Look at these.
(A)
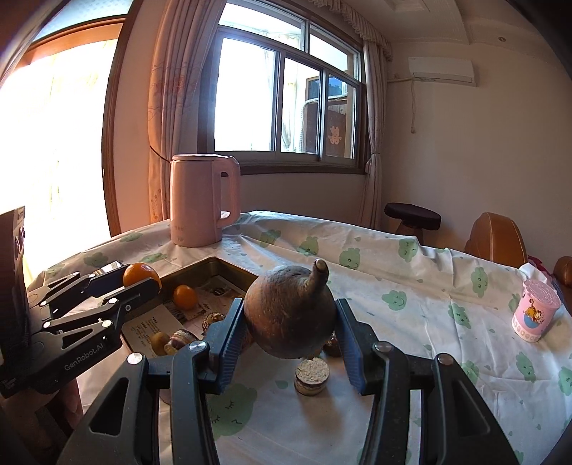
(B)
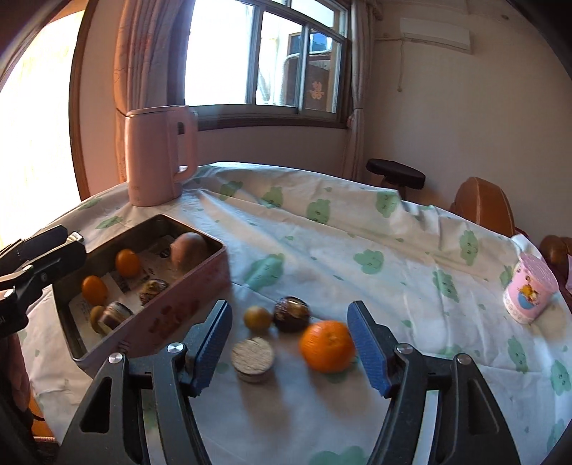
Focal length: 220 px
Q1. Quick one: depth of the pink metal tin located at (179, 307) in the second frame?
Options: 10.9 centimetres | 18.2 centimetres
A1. 18.2 centimetres

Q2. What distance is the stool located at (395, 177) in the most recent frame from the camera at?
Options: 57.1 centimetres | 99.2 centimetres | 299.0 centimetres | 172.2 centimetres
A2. 172.2 centimetres

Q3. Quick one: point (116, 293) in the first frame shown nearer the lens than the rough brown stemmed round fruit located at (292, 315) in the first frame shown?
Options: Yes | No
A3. No

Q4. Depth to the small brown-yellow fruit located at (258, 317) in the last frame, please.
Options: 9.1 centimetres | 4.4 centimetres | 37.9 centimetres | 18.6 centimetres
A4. 18.6 centimetres

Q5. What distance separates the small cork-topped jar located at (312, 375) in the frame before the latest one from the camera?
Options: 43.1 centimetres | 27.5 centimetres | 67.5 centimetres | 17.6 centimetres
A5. 17.6 centimetres

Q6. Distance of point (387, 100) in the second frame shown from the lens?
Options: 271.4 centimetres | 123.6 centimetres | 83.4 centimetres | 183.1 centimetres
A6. 183.1 centimetres

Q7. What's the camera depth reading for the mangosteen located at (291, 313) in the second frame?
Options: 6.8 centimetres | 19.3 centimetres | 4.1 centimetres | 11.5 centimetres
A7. 19.3 centimetres

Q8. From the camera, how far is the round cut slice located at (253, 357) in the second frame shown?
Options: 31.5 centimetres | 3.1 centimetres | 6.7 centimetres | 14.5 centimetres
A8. 14.5 centimetres

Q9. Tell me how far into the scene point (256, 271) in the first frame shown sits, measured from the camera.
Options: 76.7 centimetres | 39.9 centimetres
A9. 39.9 centimetres

